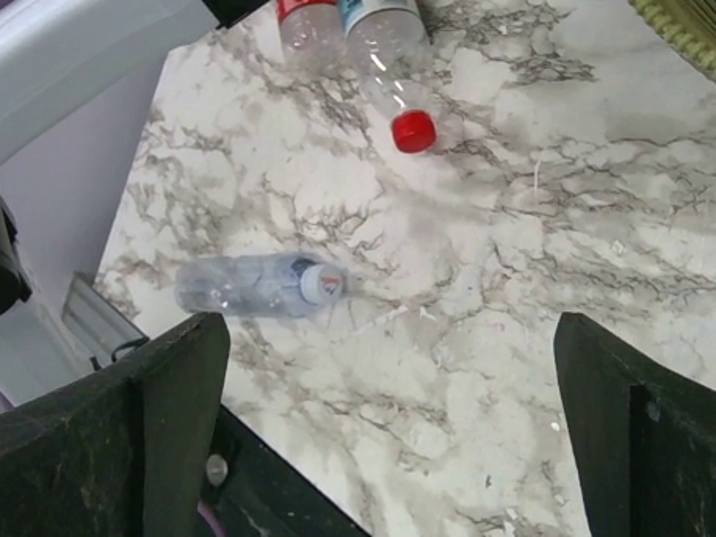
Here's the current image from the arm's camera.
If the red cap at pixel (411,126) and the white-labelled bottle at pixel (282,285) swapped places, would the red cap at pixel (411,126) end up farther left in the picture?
Yes.
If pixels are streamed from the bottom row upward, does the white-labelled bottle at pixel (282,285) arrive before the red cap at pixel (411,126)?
Yes.
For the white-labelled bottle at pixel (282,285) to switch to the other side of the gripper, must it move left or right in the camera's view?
Right.
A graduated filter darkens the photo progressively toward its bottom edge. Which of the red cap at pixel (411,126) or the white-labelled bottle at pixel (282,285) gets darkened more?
The white-labelled bottle.
